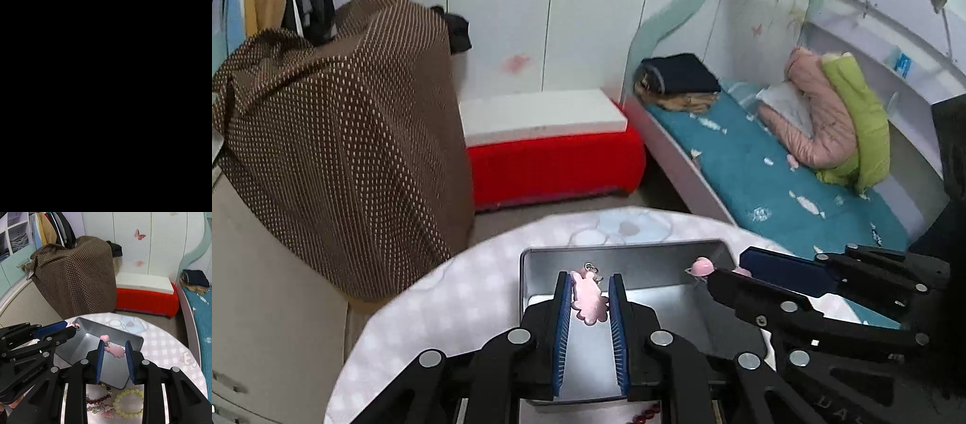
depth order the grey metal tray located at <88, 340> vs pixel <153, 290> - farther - pixel <153, 290>
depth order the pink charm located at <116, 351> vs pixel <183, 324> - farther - pixel <183, 324>
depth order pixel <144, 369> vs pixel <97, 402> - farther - pixel <97, 402>
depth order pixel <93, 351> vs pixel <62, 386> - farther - pixel <93, 351>
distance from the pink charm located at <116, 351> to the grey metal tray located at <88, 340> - 138 millimeters
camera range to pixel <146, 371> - 66 millimeters
